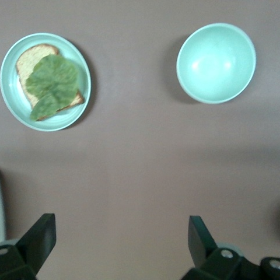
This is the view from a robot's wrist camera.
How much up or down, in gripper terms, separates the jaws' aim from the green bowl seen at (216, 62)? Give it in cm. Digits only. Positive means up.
19.4
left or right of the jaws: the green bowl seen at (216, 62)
right
